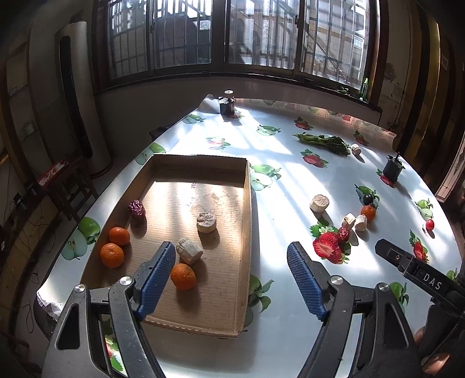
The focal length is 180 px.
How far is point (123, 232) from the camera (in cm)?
21.9
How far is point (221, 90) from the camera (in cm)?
119.0
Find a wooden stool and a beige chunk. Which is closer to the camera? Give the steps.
Wooden stool: at (80, 175), depth ≈ 119.4 cm
Beige chunk: at (188, 249), depth ≈ 20.7 cm
Comparison: 20.7 < 119.4
Answer: beige chunk
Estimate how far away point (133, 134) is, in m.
1.578
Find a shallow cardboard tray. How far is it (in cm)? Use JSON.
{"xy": [175, 187], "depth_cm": 32.5}
